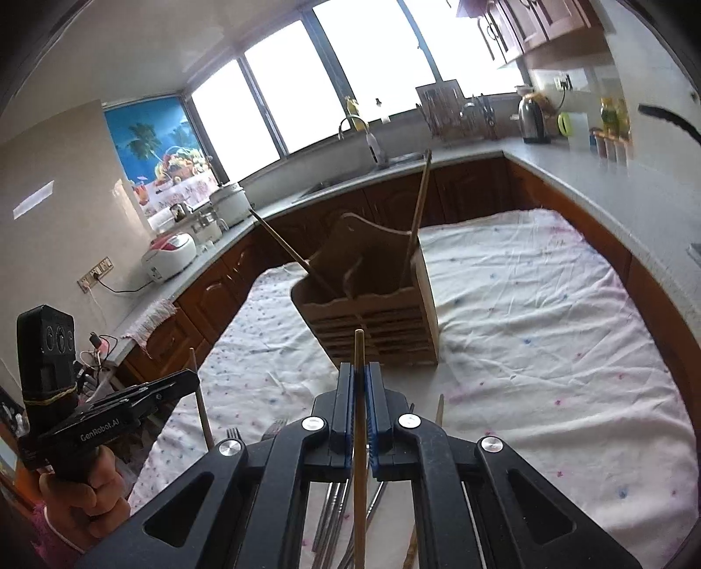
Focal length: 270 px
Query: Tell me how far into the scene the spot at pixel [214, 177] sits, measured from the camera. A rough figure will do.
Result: 200 centimeters
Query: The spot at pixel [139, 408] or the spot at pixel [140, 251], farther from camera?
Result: the spot at pixel [140, 251]
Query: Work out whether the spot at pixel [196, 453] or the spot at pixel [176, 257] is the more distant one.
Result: the spot at pixel [176, 257]
